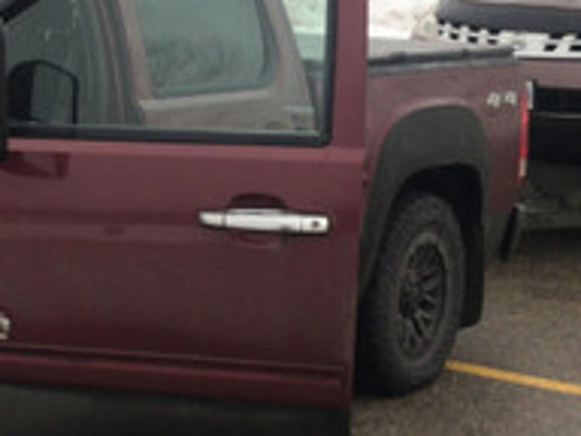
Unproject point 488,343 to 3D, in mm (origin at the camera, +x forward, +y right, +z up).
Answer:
(7130, 846, -542)

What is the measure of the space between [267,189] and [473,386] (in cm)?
289

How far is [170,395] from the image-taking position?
3795 mm

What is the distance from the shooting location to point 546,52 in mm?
8882

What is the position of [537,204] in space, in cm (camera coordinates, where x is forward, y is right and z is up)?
(864, 128, 7)

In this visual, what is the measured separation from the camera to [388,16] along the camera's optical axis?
2471 centimetres

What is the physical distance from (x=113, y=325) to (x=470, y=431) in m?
2.39

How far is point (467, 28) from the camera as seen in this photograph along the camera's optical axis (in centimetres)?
926

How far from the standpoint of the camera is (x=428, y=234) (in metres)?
6.19

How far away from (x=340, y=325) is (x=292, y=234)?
25 centimetres

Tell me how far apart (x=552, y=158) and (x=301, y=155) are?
5.36 meters

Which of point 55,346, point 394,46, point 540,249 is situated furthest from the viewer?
point 540,249

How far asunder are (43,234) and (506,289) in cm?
489

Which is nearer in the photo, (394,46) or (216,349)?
(216,349)

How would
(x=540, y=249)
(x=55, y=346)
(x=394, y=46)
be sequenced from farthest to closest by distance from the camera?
(x=540, y=249) > (x=394, y=46) > (x=55, y=346)

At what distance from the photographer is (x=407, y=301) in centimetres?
619

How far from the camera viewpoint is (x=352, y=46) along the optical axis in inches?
151

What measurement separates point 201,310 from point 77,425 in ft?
1.32

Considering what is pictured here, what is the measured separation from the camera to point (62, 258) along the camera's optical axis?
12.0 feet

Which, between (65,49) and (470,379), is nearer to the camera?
(65,49)

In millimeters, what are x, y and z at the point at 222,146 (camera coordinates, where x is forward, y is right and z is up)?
(3758, -159, 166)

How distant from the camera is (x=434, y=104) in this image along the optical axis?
19.8 feet

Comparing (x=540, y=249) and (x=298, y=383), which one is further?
(x=540, y=249)
